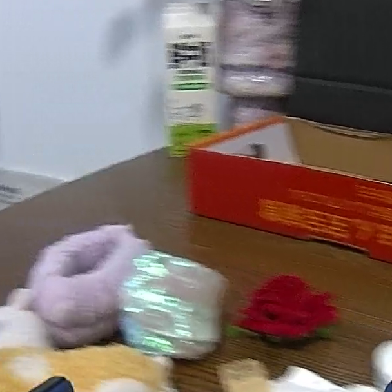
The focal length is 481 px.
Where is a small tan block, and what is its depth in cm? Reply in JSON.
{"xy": [245, 378], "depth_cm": 24.5}
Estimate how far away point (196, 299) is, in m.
0.272
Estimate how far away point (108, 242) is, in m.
0.322
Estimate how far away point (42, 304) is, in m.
0.262
